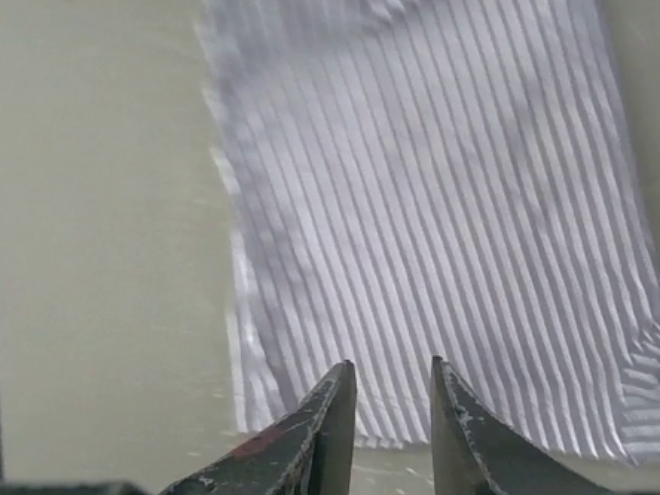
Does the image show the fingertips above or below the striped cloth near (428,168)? The fingertips appear below the striped cloth near (428,168) in the image.
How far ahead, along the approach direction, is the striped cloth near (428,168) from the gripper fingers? 5.1 in.
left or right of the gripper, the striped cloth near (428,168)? For the striped cloth near (428,168), it's right.
